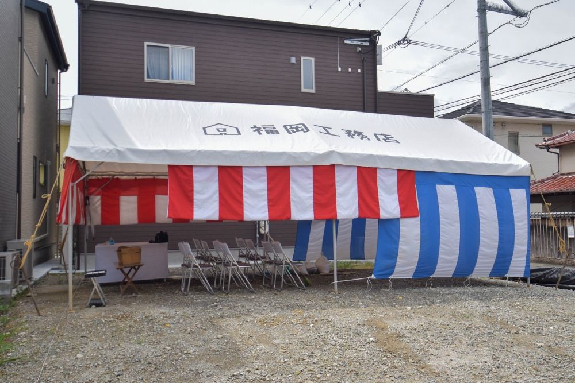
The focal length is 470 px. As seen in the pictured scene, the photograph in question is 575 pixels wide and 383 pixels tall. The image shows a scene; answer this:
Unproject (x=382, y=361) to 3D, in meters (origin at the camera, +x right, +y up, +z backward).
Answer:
(0.87, -1.56, -4.32)

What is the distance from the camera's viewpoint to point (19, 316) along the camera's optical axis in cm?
566

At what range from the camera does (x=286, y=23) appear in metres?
13.1

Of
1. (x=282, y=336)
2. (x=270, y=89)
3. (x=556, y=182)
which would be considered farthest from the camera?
(x=556, y=182)

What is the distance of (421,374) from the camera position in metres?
4.07

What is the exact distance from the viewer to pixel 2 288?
21.5 ft

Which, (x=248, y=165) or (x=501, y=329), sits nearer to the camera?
(x=501, y=329)

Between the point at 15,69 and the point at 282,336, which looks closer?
the point at 282,336

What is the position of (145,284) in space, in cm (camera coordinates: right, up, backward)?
(-249, -164, -829)

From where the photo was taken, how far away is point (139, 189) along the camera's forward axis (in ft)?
31.6

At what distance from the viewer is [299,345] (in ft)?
15.3

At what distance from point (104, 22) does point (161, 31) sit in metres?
1.36

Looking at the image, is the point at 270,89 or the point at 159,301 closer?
the point at 159,301

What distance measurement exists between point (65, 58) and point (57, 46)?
131 cm

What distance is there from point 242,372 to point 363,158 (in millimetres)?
4089

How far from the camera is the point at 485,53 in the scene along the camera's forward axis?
9.85 meters

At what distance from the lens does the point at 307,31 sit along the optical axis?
13.4 meters

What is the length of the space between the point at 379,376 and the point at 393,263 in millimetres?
3446

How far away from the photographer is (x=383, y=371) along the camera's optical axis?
4.11 meters

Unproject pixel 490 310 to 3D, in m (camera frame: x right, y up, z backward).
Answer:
(2.63, -1.54, -6.10)

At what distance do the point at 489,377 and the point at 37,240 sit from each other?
31.9 feet

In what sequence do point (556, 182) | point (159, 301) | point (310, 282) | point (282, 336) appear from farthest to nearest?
point (556, 182) > point (310, 282) > point (159, 301) > point (282, 336)

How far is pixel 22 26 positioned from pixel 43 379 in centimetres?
806
